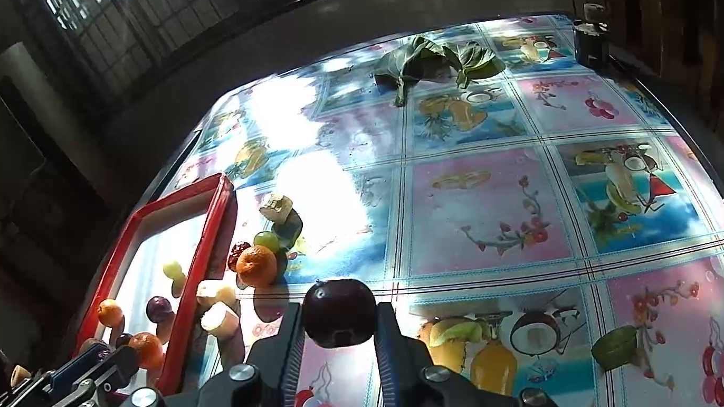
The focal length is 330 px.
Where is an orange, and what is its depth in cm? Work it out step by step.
Position in the image: (256, 263)
Opposite edges: (256, 246), (256, 287)
Apparent span = 287 − 246 = 41 px
Physical span ≈ 3.5 cm
Distance = focal length × physical span ÷ apparent span = 330 × 3.5 ÷ 41 = 28.2 cm
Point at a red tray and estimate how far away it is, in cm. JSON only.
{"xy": [160, 215], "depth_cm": 45.2}
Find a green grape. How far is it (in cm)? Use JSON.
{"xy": [268, 239], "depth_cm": 29.4}
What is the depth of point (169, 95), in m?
1.424
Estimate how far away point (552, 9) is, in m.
0.873
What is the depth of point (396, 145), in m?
0.340
